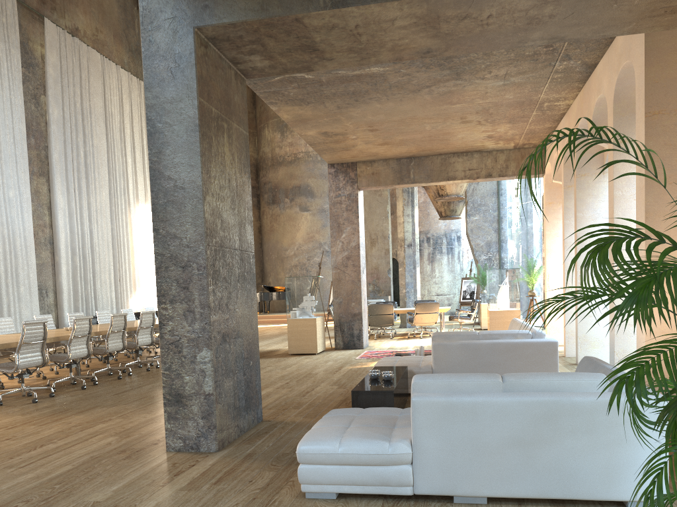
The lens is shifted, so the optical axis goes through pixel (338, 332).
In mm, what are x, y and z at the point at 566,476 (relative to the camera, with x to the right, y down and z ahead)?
(1246, 795, 3179)

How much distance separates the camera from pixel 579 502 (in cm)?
326

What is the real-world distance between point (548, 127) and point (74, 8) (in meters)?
14.3

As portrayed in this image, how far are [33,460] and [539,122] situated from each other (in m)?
8.71

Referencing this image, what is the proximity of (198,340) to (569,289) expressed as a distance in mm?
6966

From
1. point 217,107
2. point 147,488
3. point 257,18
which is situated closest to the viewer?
point 147,488

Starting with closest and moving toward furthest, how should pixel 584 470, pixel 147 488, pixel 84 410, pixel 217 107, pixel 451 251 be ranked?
1. pixel 584 470
2. pixel 147 488
3. pixel 217 107
4. pixel 84 410
5. pixel 451 251

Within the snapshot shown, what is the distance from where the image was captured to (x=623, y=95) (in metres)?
6.39

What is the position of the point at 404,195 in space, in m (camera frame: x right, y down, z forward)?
(2.00, -4.15, 17.69)

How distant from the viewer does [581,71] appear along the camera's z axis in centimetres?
725

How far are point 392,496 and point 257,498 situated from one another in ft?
2.69

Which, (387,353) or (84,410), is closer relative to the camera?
(84,410)

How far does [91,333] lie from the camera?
8743mm

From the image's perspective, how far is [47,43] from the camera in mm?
15232

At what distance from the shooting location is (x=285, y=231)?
85.8ft

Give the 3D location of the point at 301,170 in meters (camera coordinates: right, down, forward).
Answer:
(-1.62, -7.14, 25.68)

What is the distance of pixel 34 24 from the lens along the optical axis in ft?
49.4

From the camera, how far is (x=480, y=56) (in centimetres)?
664

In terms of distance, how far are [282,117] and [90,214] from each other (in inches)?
408

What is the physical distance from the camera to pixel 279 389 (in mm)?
7512

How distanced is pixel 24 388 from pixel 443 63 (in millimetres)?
6499

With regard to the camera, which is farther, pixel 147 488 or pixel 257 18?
pixel 257 18

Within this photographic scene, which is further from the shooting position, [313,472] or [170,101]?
[170,101]
